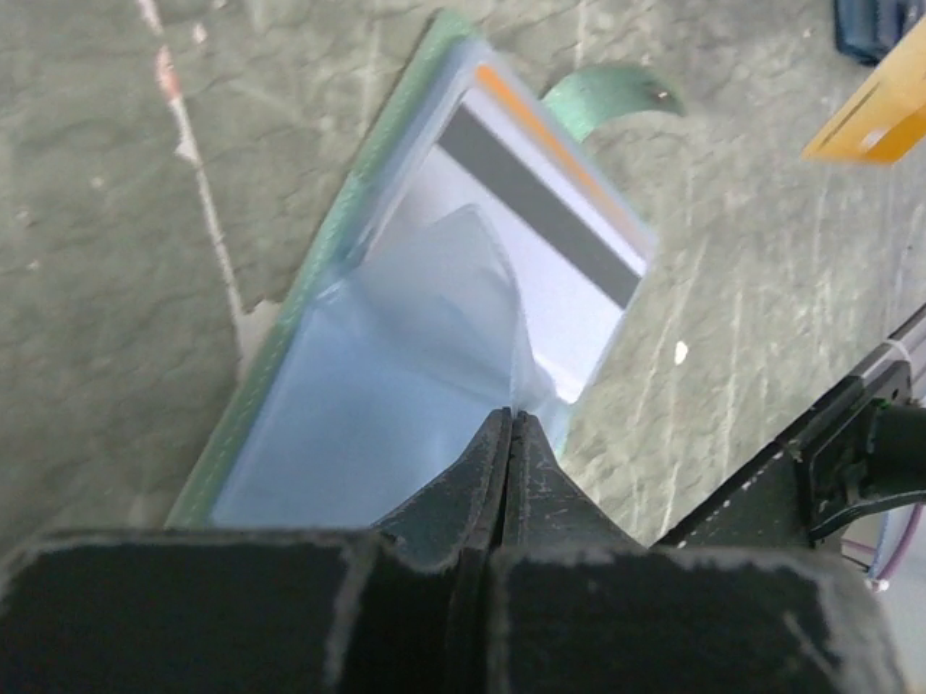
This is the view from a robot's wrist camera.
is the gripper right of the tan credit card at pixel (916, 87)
Nope.

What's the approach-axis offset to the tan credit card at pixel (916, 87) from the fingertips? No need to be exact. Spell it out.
Ten centimetres.

